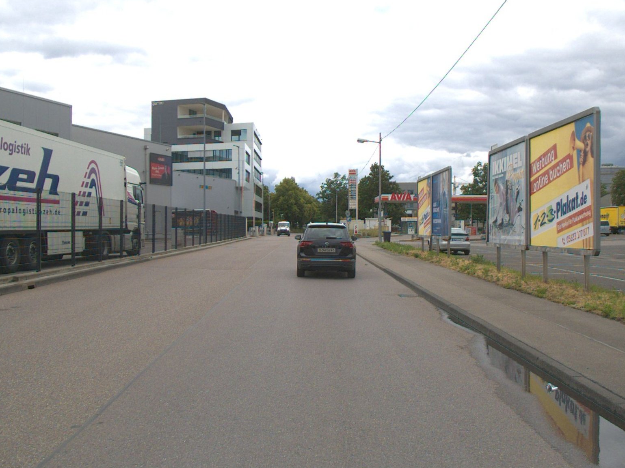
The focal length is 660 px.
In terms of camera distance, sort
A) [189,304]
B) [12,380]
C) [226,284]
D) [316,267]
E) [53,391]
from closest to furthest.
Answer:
[53,391]
[12,380]
[189,304]
[226,284]
[316,267]

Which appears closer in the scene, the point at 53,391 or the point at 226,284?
the point at 53,391

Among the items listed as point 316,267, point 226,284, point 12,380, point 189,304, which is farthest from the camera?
point 316,267

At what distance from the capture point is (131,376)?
676cm

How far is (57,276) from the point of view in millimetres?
17612

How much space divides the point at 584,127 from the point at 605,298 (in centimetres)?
350

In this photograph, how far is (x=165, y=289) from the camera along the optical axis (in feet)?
51.8

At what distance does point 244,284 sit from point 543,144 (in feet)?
26.6

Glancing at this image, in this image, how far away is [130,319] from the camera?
34.8 ft

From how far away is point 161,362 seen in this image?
24.1 feet

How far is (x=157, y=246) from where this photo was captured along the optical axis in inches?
1187

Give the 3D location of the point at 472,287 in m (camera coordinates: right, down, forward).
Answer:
(3.79, 1.21, 15.46)

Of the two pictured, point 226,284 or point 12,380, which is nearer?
point 12,380

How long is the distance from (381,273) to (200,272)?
6.01m

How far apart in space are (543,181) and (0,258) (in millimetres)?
12713

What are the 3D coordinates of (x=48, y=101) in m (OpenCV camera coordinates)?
(-18.17, -8.68, 45.63)

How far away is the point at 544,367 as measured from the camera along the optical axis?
7450 mm

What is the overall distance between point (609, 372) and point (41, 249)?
14.7 m

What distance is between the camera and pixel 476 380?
6.68 m

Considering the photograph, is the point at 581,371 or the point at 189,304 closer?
the point at 581,371

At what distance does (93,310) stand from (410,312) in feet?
18.6

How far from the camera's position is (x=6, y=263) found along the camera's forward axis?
50.3 ft

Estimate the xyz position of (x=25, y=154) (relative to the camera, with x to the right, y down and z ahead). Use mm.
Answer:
(-8311, -2208, 19179)
